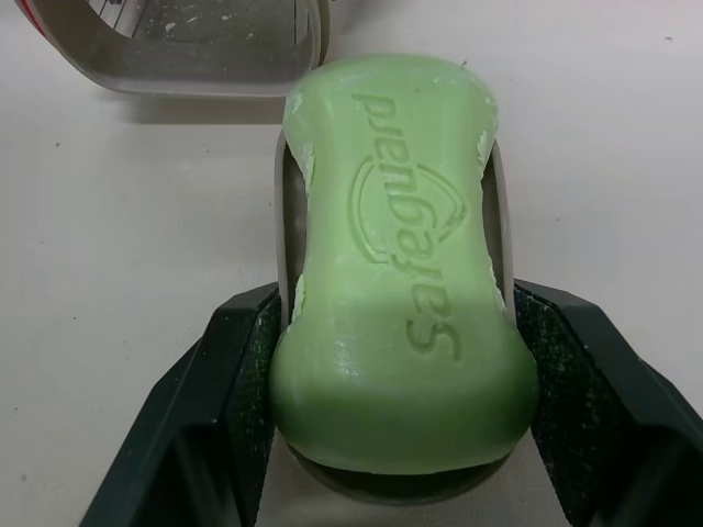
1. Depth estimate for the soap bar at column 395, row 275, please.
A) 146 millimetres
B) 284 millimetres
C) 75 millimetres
C
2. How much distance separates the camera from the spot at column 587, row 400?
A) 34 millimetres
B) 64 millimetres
B
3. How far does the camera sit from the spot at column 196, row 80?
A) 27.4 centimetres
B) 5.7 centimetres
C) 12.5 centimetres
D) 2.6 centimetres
C
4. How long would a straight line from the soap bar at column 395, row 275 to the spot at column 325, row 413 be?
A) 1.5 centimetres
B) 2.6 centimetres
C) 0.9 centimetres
B
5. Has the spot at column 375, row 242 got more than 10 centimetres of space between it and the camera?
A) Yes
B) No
B
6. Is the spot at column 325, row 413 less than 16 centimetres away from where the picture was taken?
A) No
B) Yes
B
